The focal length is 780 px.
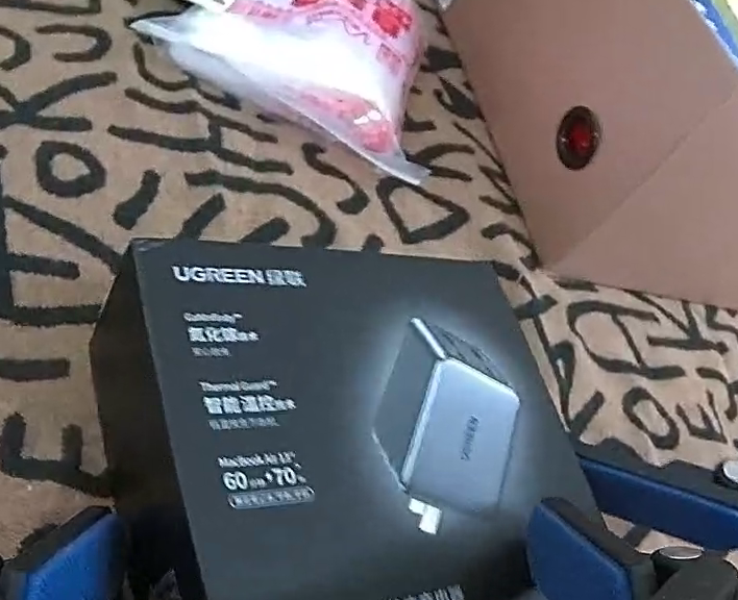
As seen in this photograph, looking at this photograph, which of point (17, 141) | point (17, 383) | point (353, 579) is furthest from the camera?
point (17, 141)

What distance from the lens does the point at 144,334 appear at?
13.9 centimetres

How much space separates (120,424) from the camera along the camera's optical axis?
0.15m

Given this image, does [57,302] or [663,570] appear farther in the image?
[57,302]

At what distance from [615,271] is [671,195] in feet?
0.17

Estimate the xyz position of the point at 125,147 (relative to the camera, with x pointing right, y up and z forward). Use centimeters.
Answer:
(-7.6, 4.8, 23.3)

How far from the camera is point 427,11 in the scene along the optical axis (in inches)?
15.78

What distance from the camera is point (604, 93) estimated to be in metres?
0.29

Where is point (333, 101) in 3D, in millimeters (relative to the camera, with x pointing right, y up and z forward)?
(-12, 70, 268)

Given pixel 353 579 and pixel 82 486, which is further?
pixel 82 486

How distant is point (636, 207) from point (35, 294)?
21.5 centimetres

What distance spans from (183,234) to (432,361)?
0.317 feet

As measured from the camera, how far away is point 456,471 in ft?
0.49

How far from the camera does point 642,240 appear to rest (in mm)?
306

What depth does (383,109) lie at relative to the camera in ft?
0.91

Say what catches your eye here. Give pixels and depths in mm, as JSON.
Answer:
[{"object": "container", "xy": [695, 91], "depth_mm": 251}, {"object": "charger box", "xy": [328, 455], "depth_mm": 141}]

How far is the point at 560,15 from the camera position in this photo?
0.32 metres

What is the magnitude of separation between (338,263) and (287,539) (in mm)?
64
